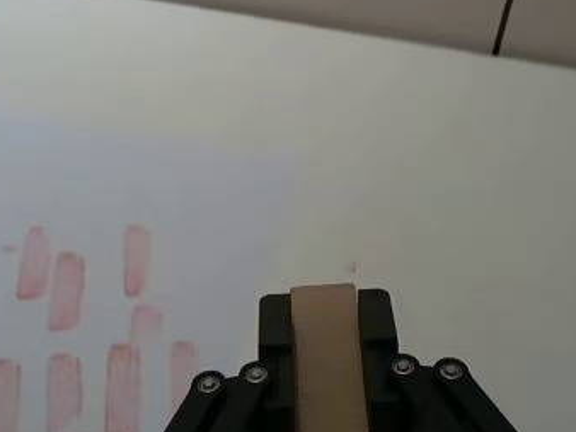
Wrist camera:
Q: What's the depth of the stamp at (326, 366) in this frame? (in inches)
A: 6.1 inches, roughly.
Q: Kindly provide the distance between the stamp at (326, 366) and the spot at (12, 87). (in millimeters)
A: It comes to 315 millimeters.
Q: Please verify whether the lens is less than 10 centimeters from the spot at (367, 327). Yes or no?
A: No.
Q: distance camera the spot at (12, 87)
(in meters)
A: Around 0.395 meters.
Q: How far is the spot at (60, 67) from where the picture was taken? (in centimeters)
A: I'd say 41.1 centimeters.
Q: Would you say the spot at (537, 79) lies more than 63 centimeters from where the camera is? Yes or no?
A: No.
